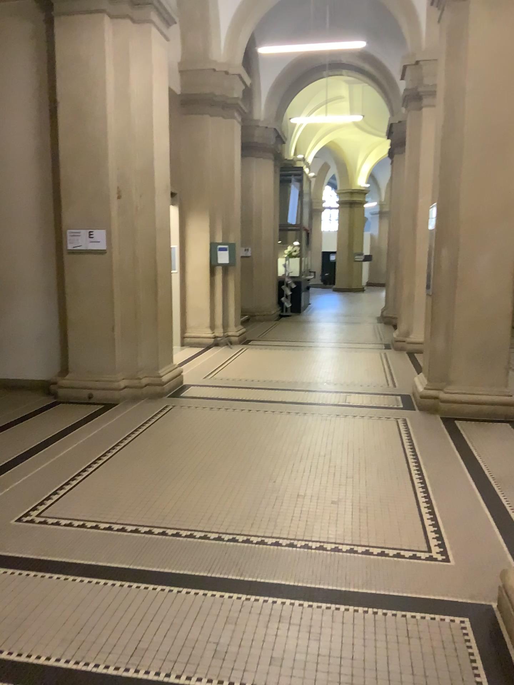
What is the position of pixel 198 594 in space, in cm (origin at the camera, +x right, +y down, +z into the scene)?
(-26, 116, 256)

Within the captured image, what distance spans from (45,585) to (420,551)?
1.85 metres

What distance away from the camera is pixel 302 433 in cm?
486

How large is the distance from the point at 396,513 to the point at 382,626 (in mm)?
1084

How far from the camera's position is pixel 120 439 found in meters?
4.68

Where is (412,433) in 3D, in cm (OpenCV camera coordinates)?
(133, 84, 483)

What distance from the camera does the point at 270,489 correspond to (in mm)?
3723

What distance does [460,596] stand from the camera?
2.56 meters

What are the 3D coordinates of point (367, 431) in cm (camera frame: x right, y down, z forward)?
(96, 83, 491)

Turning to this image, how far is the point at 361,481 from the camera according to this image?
3.86m

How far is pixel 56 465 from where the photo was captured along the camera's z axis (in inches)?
160

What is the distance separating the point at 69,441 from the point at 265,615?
2.67 meters

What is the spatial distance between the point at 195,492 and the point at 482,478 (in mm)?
1960

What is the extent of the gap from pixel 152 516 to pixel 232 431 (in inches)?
66.7

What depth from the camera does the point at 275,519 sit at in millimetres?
3301

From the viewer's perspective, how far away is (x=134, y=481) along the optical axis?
3.82m

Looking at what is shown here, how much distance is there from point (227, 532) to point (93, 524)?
0.76 m

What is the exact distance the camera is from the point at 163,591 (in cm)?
258
